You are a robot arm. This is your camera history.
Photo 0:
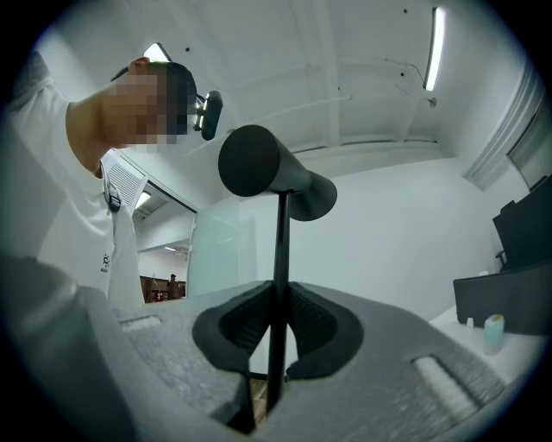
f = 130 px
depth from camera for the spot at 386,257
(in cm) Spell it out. one hundred fifteen centimetres
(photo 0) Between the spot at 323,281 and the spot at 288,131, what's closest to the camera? the spot at 323,281
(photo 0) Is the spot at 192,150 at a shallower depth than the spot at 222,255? no
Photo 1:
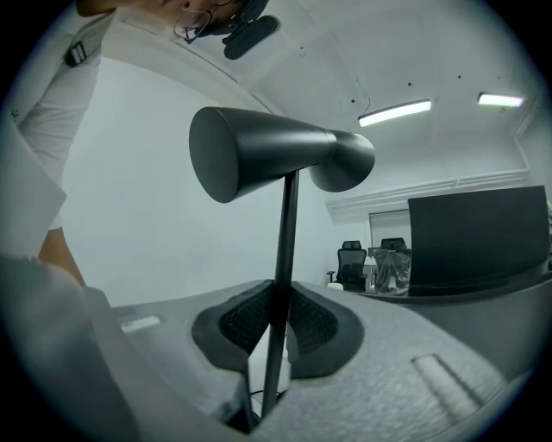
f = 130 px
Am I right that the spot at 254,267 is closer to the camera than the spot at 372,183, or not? yes
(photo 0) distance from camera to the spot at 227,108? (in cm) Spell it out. one hundred sixty-two centimetres
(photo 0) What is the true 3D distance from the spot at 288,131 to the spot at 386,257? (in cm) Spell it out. two hundred forty-four centimetres
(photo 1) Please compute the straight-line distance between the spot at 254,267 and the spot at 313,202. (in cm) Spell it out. one hundred sixty-eight centimetres
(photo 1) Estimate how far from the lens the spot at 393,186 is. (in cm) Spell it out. two hundred twenty-six centimetres
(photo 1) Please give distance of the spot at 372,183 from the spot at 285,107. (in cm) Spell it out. two hundred forty-six centimetres
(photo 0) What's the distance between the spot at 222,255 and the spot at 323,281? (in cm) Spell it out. one hundred thirteen centimetres
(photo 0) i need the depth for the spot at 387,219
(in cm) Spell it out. one hundred thirty-one centimetres
